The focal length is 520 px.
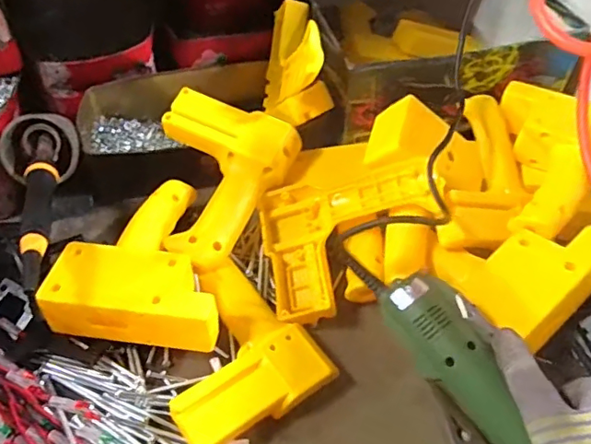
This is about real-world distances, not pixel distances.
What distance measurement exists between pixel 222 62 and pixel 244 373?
355 mm

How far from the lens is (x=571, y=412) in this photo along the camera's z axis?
0.934ft

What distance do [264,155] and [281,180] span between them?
0.086 ft

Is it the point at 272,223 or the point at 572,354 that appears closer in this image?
the point at 572,354

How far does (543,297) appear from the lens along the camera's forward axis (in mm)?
365

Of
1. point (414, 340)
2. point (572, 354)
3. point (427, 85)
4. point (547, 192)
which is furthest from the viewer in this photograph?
point (427, 85)

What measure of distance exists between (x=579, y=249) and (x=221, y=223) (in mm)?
272

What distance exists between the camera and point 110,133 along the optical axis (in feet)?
1.834

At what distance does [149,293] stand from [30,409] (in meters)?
0.117

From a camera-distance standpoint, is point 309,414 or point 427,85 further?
point 427,85

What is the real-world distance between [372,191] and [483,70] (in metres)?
0.161

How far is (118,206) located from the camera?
510 millimetres

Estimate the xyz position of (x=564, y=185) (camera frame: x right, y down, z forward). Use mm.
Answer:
(211, -28, 422)

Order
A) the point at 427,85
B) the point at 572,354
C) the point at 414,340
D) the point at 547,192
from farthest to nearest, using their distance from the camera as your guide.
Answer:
the point at 427,85 → the point at 547,192 → the point at 572,354 → the point at 414,340

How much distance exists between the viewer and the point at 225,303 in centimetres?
40.9

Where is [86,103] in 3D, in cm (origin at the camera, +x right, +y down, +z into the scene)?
(-21.6, -12.1, 53.7)

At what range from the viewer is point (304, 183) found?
0.463 m

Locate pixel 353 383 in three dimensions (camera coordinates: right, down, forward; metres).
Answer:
(0.042, 0.122, 0.388)

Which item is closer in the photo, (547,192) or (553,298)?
(553,298)

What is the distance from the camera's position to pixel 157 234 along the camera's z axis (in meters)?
0.431

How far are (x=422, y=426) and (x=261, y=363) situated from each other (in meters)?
0.120

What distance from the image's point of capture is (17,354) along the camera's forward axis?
38.5 centimetres

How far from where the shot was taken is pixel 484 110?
493mm
